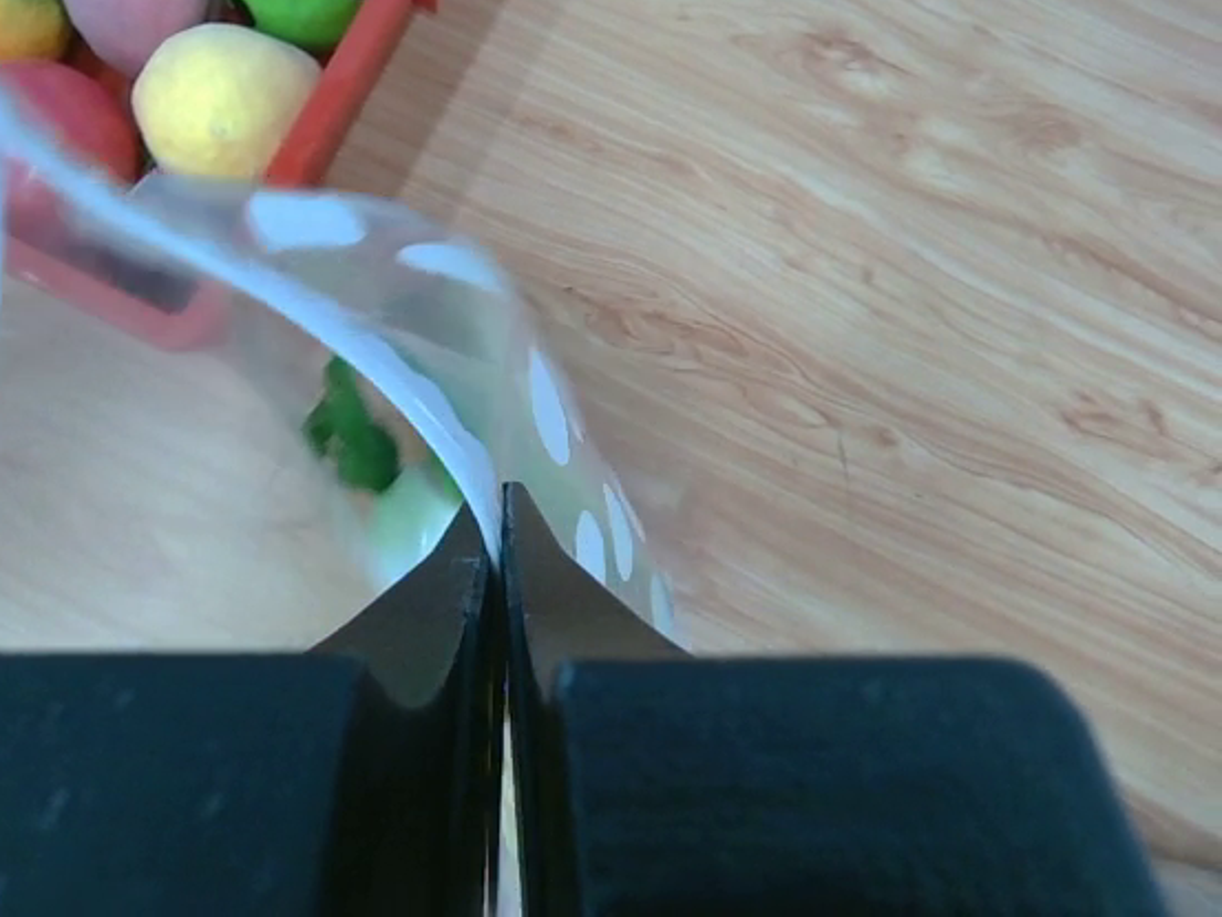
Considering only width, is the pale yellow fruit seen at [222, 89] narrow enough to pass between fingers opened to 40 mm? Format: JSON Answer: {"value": false}
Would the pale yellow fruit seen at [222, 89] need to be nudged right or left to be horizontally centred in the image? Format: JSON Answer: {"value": "right"}
